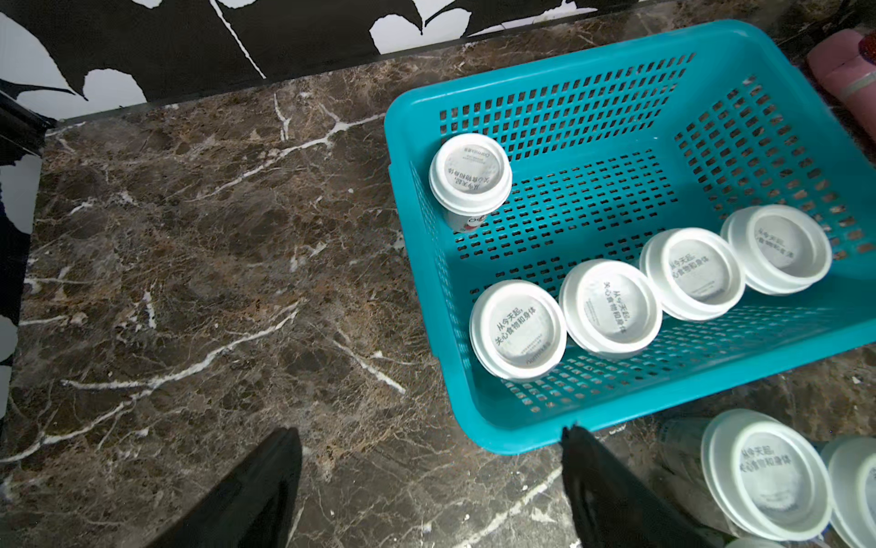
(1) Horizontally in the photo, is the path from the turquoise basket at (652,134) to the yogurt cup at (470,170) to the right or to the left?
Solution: left
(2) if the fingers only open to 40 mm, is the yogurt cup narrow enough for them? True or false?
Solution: False.
